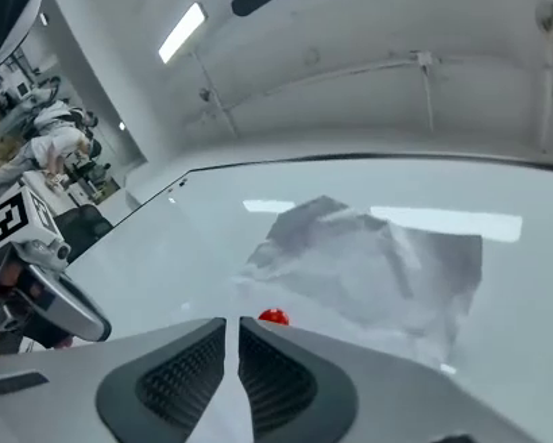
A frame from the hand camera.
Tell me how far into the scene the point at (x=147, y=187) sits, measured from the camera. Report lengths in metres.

2.69 m

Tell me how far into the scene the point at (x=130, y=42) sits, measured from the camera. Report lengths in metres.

2.36 m

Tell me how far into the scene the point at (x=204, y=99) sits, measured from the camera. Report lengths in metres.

2.34 m

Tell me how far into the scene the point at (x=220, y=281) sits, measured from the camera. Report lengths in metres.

0.24 m

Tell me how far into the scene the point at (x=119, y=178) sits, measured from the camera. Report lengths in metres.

3.37 m

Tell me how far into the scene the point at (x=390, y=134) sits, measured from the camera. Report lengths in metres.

1.41 m

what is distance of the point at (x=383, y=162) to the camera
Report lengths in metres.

0.34 m

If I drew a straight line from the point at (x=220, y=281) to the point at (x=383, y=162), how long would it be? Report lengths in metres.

0.32 m

